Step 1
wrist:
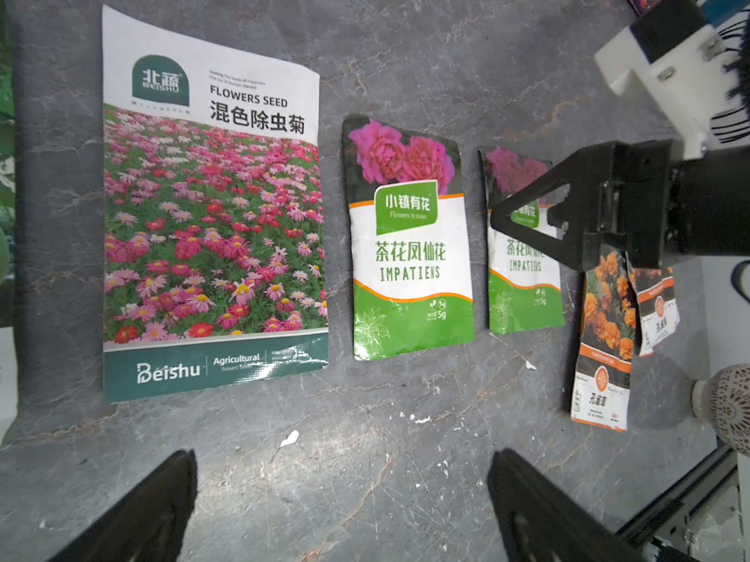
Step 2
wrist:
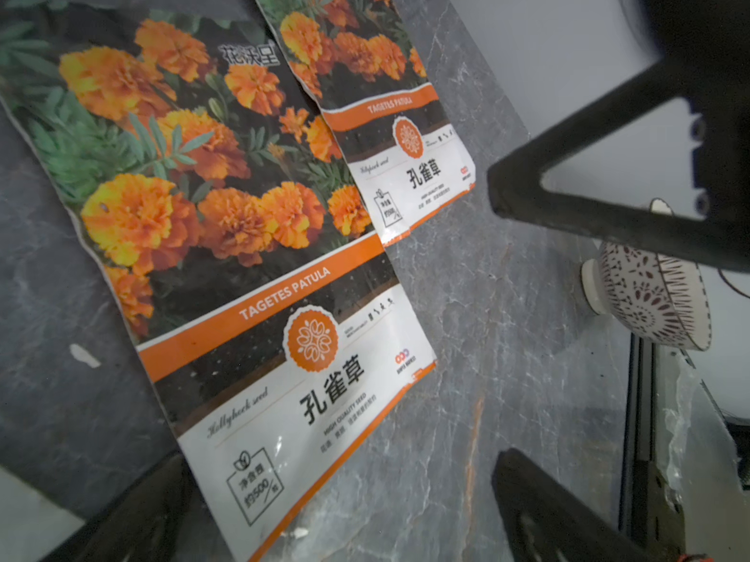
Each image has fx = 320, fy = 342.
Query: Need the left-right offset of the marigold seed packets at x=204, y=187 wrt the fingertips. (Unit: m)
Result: left 0.051 m
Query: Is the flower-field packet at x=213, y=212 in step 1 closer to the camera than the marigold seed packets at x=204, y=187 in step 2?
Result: no
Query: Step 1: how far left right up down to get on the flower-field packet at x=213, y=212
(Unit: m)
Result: left 0.067 m / up 0.041 m
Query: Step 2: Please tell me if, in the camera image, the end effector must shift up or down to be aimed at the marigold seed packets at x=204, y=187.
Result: up
